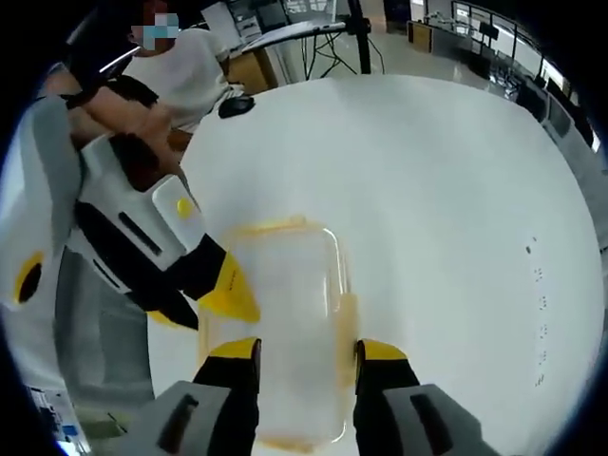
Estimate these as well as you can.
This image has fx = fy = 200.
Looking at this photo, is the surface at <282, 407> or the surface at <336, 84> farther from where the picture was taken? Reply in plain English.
Probably the surface at <336, 84>.
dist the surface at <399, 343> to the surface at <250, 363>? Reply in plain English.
It comes to 6.1 inches.
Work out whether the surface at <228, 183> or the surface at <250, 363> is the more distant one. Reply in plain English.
The surface at <228, 183>, I'd say.
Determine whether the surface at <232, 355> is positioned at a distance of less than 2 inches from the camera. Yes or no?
No
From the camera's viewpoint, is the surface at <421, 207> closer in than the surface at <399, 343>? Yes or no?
No
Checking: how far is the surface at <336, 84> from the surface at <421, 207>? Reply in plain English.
Looks like 14.4 inches.
